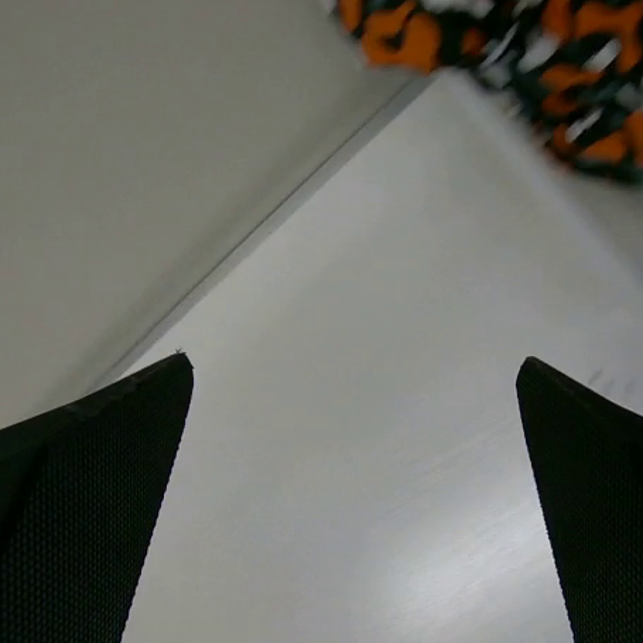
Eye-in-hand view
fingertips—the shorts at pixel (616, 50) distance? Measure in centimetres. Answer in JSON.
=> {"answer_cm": 28.4}
